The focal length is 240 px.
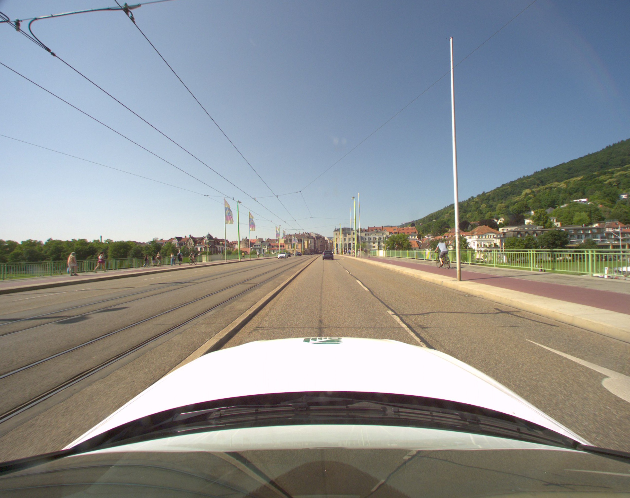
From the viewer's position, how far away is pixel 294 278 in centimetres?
1224

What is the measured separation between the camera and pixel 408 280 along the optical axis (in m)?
11.5

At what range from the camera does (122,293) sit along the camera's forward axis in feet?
28.5

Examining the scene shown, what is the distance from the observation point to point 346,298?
7274 millimetres

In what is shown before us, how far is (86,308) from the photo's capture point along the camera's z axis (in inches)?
252

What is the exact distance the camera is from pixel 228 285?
10.1m

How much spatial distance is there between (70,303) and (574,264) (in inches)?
705

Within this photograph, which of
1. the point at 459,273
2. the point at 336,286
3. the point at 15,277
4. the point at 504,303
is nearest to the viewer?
the point at 504,303

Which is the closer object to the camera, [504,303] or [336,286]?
[504,303]

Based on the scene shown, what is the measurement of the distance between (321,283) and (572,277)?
30.9ft

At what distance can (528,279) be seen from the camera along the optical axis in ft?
29.4

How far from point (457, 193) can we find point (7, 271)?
85.7ft

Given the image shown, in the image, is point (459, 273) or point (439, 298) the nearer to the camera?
point (439, 298)

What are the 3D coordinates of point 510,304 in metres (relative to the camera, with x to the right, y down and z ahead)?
(4.97, 1.45, 6.13)

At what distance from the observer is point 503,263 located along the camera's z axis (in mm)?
13435

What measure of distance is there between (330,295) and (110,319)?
555 centimetres

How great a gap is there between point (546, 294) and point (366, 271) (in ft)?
33.1

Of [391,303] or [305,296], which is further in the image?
[305,296]

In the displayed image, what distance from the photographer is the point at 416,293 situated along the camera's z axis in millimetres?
8037

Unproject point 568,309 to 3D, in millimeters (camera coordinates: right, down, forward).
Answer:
(5179, 1261, 4895)

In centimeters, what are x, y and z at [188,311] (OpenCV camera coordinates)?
(-320, 154, 577)

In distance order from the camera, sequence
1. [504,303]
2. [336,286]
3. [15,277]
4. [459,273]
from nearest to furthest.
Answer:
[504,303] < [336,286] < [459,273] < [15,277]

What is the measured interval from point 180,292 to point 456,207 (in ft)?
36.2
